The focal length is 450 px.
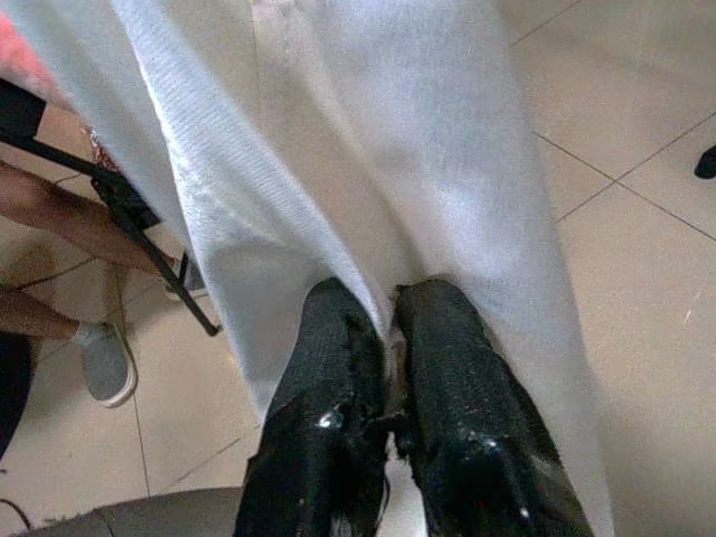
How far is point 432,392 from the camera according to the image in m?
0.063

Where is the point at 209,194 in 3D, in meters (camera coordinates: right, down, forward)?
(-0.025, -0.012, 0.077)

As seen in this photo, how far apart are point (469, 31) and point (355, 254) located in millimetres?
40

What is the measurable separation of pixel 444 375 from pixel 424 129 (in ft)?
0.136

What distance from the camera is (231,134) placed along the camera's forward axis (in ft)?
0.234

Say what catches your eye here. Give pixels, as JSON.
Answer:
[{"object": "garment", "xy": [337, 169]}]

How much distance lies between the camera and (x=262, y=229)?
82 mm

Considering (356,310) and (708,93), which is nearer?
(356,310)

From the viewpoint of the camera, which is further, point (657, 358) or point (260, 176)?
point (657, 358)

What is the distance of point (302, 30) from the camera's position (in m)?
0.076

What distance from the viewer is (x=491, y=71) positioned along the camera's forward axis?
72 mm

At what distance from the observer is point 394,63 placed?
7.2 cm

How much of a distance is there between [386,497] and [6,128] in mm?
778

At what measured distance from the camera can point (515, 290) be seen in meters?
0.089

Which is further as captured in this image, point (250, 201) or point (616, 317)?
point (616, 317)

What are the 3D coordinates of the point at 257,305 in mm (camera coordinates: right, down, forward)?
(-22, 9, 99)

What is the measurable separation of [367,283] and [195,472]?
3.099 ft

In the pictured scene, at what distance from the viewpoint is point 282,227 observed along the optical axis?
80 millimetres
